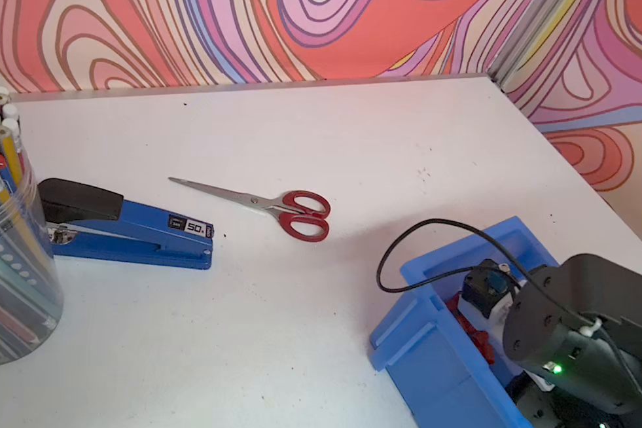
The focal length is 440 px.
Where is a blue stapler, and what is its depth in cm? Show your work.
Pixel: (101, 225)
Endpoints: (121, 261), (127, 200)
Size in pixels = √((127 − 121)² + (261 − 200)²) = 61 px
Physical size ≈ 5.5 cm
Depth = focal length × physical size / size in pixels = 440 × 5.5 / 61 = 39.7 cm
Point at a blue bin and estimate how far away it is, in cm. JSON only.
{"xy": [468, 416], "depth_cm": 33.7}
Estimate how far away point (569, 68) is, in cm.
78.4
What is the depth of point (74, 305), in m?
0.365
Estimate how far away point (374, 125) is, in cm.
64.3
